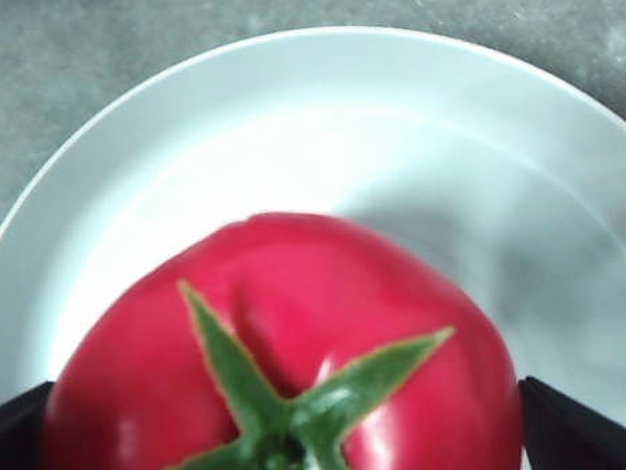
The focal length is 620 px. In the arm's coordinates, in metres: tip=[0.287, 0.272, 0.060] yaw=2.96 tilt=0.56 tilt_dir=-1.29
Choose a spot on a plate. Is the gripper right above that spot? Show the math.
Plate: at (115, 129)
Going straight down, the gripper lands at: (293, 398)
Gap right in the picture ≈ -0.050 m
Gap up in the picture ≈ 0.063 m
Picture right, in the arm's axes = (cos(yaw), sin(yaw)) = (cos(2.96), sin(2.96)) = (-0.984, 0.181)
Picture up, in the arm's axes = (-sin(yaw), cos(yaw)) = (-0.181, -0.984)
Move = gap right × picture right + gap up × picture up = -0.050 × (-0.984, 0.181) + 0.063 × (-0.181, -0.984) = (0.038, -0.071) m
Target = tip + move = (0.287, 0.272) + (0.038, -0.071) = (0.325, 0.201) m
Length of the move = √(0.038² + (-0.071)²) = 0.081 m
Lined up (within 0.02 m)? 0.081 ≥ 0.02, so no
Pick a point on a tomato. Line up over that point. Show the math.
Tomato: at (292, 374)
Going straight down, the gripper lands at: (293, 398)
Gap right in the picture ≈ 0.010 m
Gap up in the picture ≈ 0.008 m
Picture right, in the arm's axes = (cos(yaw), sin(yaw)) = (cos(2.96), sin(2.96)) = (-0.984, 0.181)
Picture up, in the arm's axes = (-sin(yaw), cos(yaw)) = (-0.181, -0.984)
Move = gap right × picture right + gap up × picture up = 0.010 × (-0.984, 0.181) + 0.008 × (-0.181, -0.984) = (-0.011, -0.006) m
Target = tip + move = (0.287, 0.272) + (-0.011, -0.006) = (0.276, 0.266) m
Length of the move = √((-0.011)² + (-0.006)²) = 0.013 m
Already lined up (within 0.02 m)? 0.013 < 0.02, so yes
